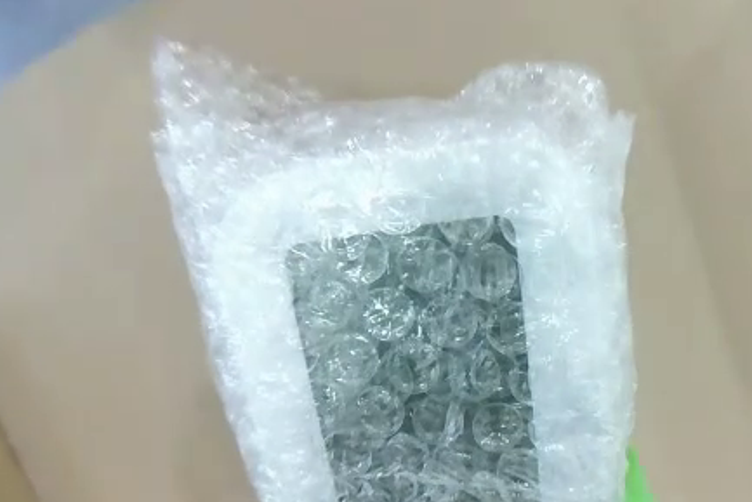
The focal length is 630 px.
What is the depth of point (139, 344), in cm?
37.5
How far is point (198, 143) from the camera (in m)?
0.101
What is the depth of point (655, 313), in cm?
38.1
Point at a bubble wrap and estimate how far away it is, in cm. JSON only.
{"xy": [410, 422], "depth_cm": 10.9}
